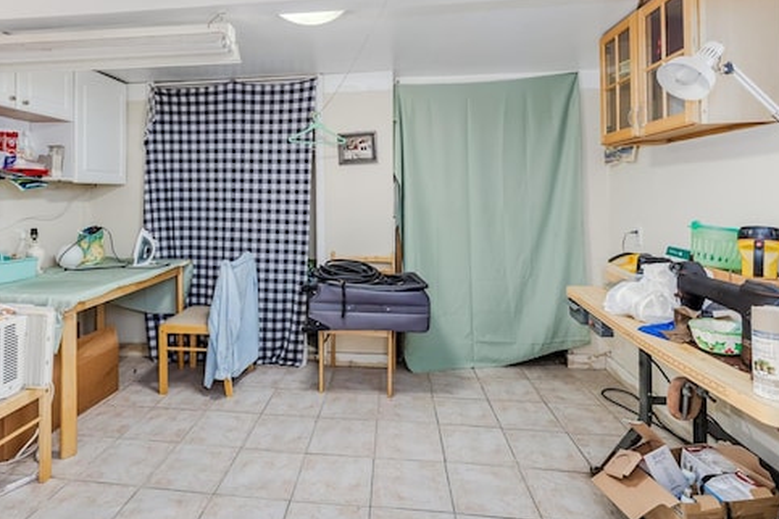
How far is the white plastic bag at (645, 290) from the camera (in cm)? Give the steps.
Edge pixels: (603, 302), (678, 303)
Physical size ~ 29.0 cm
Apparent size = sqrt((678 - 603)**2 + (303 - 302)**2) = 75 px
Focal length ~ 440 px
Distance = focal length * physical size / apparent size = 440 * 29.0 / 75 = 170.1 cm
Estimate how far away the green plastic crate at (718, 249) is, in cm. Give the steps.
Edge pixels: (692, 221), (739, 271)
Physical size ~ 28.3 cm
Apparent size = sqrt((739 - 692)**2 + (271 - 221)**2) = 69 px
Distance = focal length * physical size / apparent size = 440 * 28.3 / 69 = 180.5 cm
